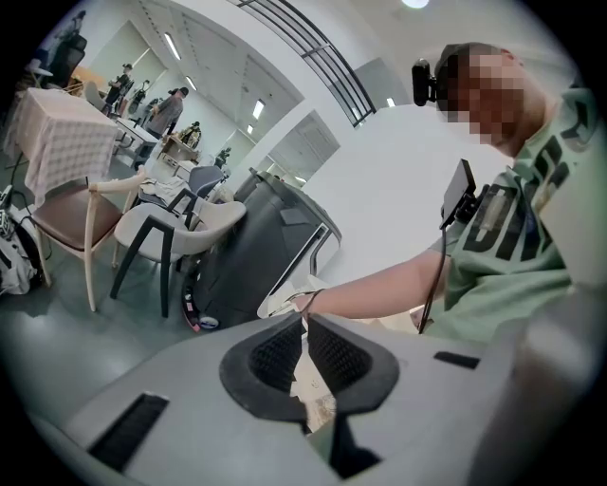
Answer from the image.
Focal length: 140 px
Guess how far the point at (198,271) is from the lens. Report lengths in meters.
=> 0.883 m.
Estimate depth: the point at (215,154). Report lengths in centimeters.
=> 453.4 cm.
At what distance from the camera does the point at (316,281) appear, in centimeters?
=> 73.9 cm.
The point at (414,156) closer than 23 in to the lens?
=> No.
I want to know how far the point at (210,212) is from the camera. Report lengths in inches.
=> 32.4 in.
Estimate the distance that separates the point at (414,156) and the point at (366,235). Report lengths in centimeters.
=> 102.9 cm.
